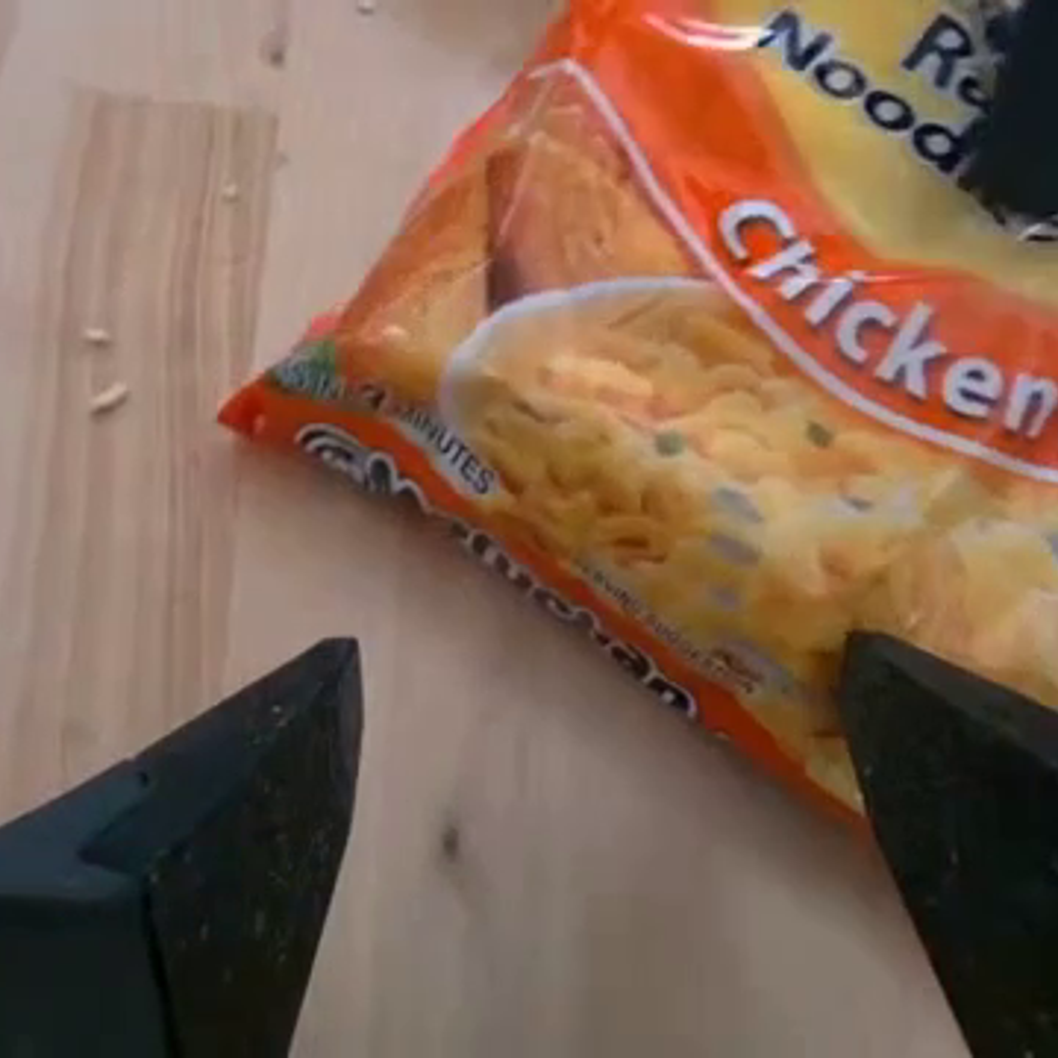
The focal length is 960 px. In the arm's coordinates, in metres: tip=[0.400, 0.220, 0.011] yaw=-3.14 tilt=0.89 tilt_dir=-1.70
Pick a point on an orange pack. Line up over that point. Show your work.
Orange pack: at (847, 442)
Going straight down, the gripper lands at: (575, 743)
Error right in the image ≈ 0.024 m
Error up in the image ≈ 0.025 m
Image right, in the arm's axes = (cos(yaw), sin(yaw)) = (cos(-3.14), sin(-3.14)) = (-1.000, -0.002)
Image up, in the arm's axes = (-sin(yaw), cos(yaw)) = (0.002, -1.000)
Move = error right × image right + error up × image up = 0.024 × (-1.000, -0.002) + 0.025 × (0.002, -1.000) = (-0.024, -0.025) m
Target = tip + move = (0.400, 0.220) + (-0.024, -0.025) = (0.376, 0.195) m
Length of the move = √((-0.024)² + (-0.025)²) = 0.035 m
Lined up before moving (within 0.02 m)? 0.035 ≥ 0.02, so no
